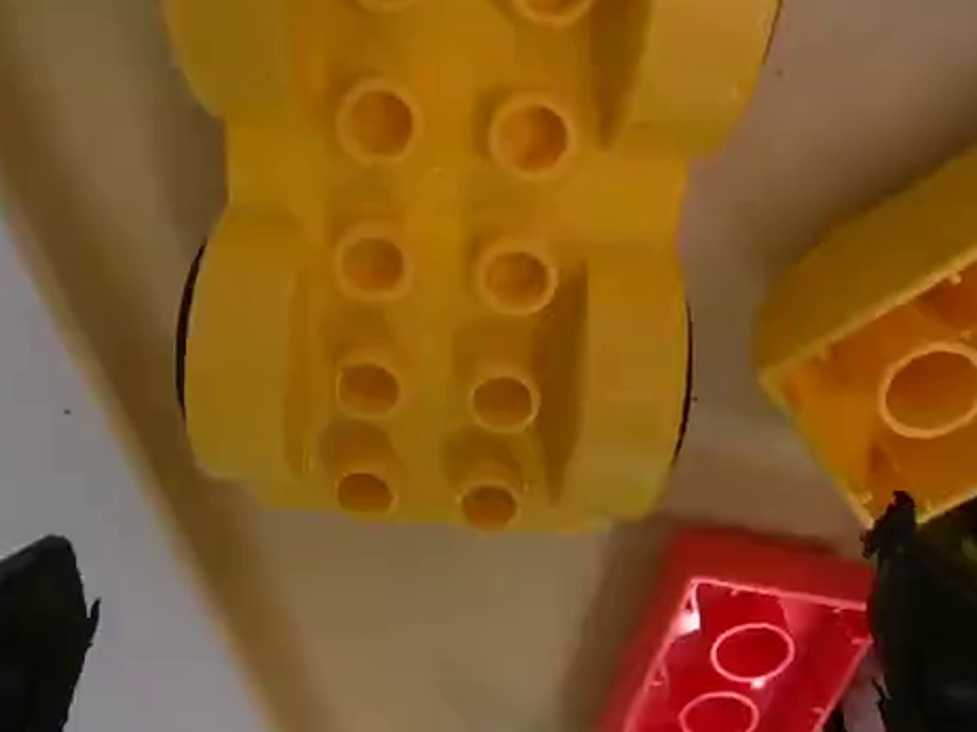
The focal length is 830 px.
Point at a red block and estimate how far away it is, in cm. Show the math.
Location: (749, 642)
Edges: (634, 638), (829, 708)
Size in pixels = sqrt((829 - 634)^2 + (708 - 638)^2) = 207 px
Actual size: about 3.2 cm
Depth = focal length * actual size / size in pixels = 830 * 3.2 / 207 = 12.8 cm
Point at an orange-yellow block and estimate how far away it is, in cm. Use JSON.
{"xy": [948, 343], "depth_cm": 9.6}
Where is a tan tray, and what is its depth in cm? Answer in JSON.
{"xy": [430, 652], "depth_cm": 15.6}
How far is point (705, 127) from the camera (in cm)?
8.3
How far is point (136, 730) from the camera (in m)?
0.18
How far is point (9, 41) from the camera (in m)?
0.11
